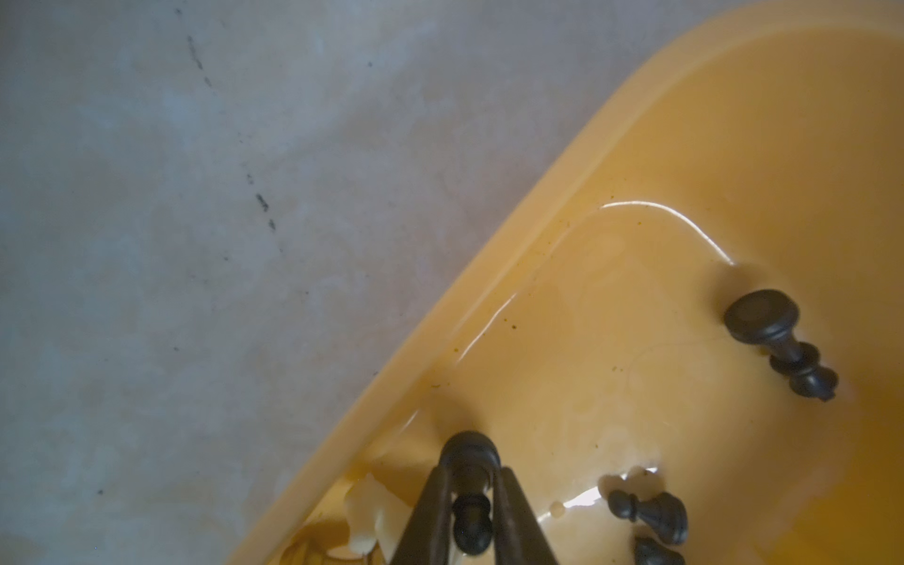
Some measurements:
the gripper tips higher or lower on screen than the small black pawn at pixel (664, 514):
Higher.
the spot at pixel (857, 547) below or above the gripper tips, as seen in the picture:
Below.
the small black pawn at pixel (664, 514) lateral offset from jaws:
Right by 0.073 meters.
